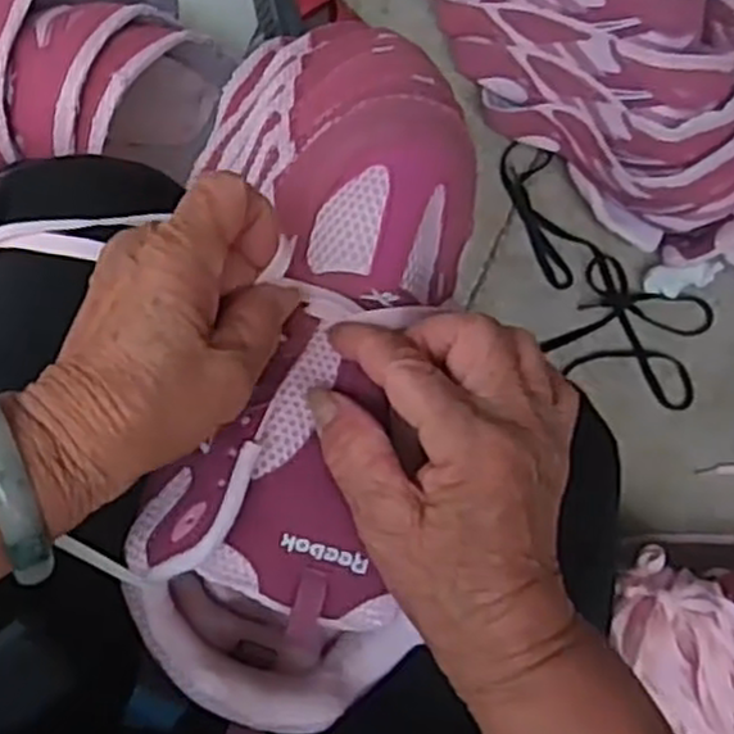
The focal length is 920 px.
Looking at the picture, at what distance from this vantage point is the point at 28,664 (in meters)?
0.271

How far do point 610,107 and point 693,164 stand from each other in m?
0.078

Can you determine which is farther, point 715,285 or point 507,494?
point 715,285

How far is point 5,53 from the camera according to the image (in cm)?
53.6

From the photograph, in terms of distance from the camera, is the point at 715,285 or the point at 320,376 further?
the point at 715,285

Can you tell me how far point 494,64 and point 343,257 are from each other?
1.693ft

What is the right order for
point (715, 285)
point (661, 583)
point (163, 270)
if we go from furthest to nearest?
point (715, 285), point (661, 583), point (163, 270)

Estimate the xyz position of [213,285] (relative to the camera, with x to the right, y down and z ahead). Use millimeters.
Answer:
(-50, -27, 294)

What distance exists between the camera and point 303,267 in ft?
1.199

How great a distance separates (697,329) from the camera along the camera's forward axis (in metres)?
0.924

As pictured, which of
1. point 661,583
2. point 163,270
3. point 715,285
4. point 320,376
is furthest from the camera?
point 715,285

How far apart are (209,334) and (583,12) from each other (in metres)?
0.573

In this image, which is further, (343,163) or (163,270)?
(343,163)

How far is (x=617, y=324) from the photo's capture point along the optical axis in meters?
0.898

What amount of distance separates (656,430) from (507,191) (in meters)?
0.263

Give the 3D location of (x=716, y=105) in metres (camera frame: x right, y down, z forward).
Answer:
(0.267, -0.206, 0.757)

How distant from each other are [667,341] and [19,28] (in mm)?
639

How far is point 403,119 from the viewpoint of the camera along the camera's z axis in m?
0.370

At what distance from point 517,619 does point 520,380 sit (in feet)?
0.261

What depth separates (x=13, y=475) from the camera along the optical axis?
0.855 ft

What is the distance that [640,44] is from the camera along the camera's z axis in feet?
2.401

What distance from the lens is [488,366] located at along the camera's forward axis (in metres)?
0.326

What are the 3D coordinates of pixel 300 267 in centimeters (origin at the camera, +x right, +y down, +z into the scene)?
(-2.7, -4.0, 36.5)
